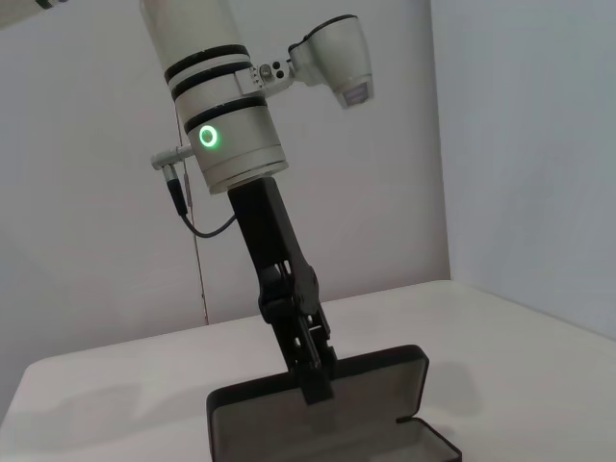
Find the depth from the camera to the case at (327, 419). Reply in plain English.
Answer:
0.408 m.
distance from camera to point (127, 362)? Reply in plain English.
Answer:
It's 0.633 m away.
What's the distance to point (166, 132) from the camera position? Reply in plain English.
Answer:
It's about 0.696 m away.
